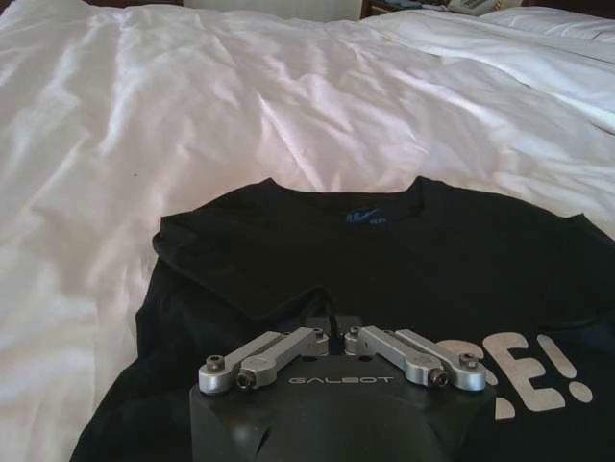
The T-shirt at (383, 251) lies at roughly 32 cm from the camera.
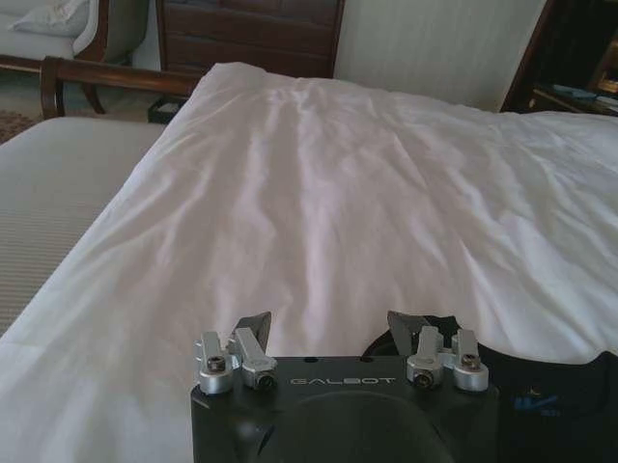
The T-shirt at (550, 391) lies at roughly 34 cm from the camera.
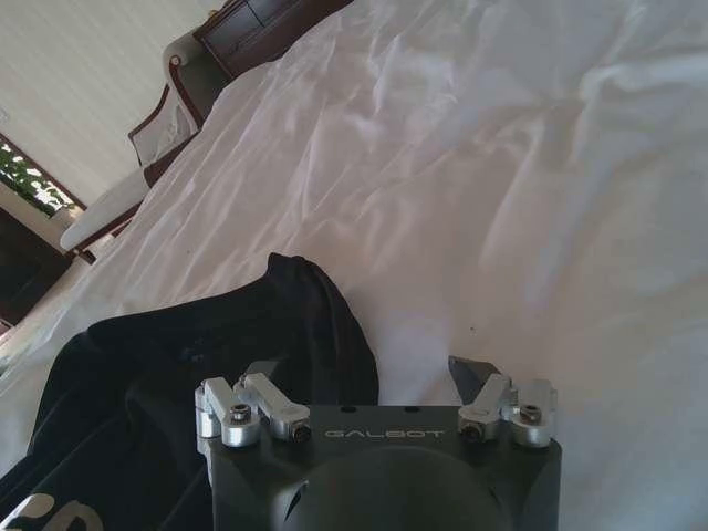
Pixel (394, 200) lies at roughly 34 cm from the camera.
